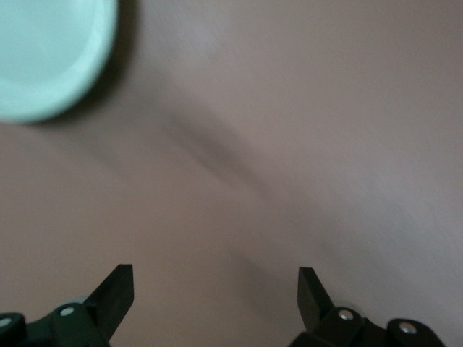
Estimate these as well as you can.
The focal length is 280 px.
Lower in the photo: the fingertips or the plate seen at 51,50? The fingertips are lower in the photo.
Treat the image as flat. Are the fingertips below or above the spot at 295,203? In the image, the fingertips are below the spot at 295,203.
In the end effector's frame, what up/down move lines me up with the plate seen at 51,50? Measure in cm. Move 16.4 cm up.
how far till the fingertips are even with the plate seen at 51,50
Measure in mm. Approximately 90 mm.
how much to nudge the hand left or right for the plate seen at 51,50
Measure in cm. Close to 14.7 cm to the left.
